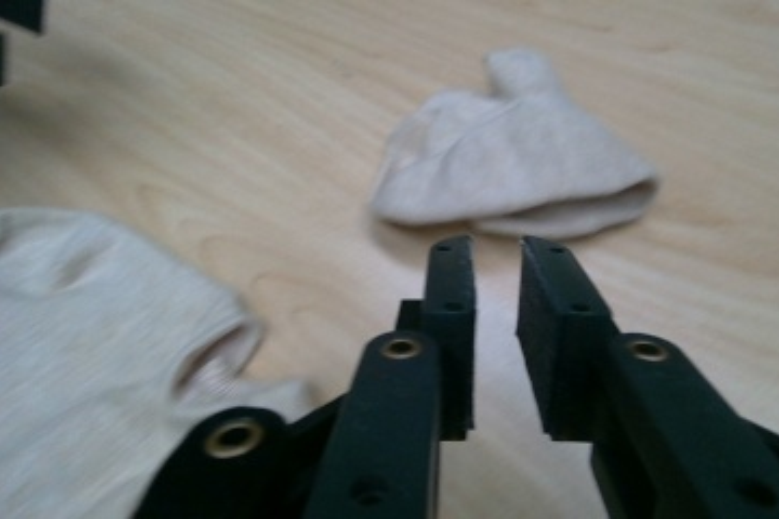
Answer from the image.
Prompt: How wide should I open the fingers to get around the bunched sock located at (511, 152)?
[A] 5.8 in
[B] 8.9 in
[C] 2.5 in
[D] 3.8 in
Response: [D]

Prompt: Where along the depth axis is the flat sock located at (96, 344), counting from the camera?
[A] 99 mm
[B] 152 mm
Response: [B]

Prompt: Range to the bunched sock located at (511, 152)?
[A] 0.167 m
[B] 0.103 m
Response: [A]

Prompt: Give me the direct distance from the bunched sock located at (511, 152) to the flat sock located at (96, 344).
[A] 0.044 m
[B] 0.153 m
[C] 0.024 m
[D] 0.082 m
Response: [B]

